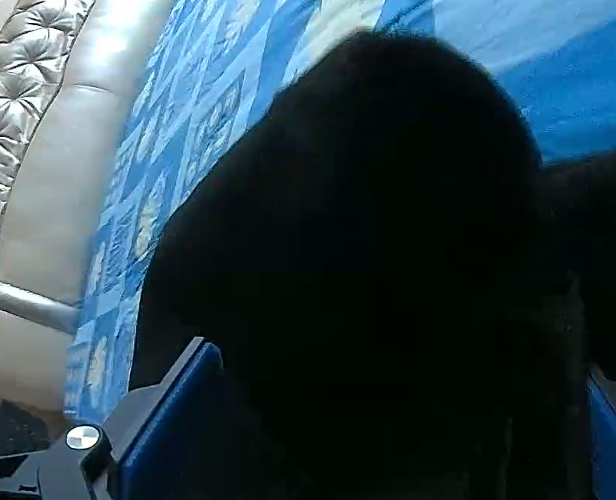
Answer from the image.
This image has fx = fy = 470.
Q1. Given 2 meters, is pixel (37, 40) nearer the camera than that? Return a boolean.
A1. true

Q2. which one is more distant pixel (63, 251) or pixel (178, 0)
A2. pixel (178, 0)

Q3. Let me know the depth of pixel (7, 212). (in m) Number only.
A3. 1.14

Q4. i need the depth for pixel (57, 402)
(in m) Number only.
A4. 1.07

Q5. How much further from the lens than pixel (89, 236) is pixel (168, 1), in m? Number only.
A5. 0.24

Q6. Say how far pixel (7, 212) is from pixel (168, 1). (in m) Number only.
A6. 0.90

